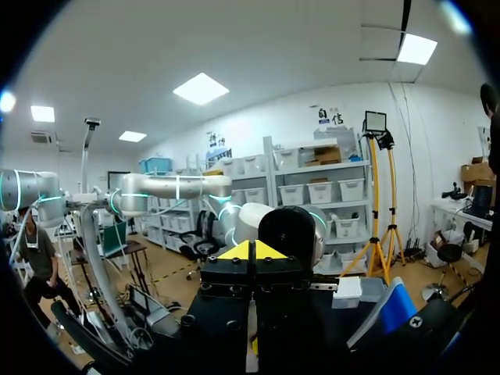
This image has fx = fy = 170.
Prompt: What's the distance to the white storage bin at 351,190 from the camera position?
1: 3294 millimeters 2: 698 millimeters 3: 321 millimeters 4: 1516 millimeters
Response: 4

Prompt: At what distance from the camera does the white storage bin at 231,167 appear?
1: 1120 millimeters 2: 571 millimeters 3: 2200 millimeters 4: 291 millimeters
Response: 3

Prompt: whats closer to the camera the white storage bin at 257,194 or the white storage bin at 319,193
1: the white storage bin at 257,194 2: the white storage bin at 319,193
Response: 2

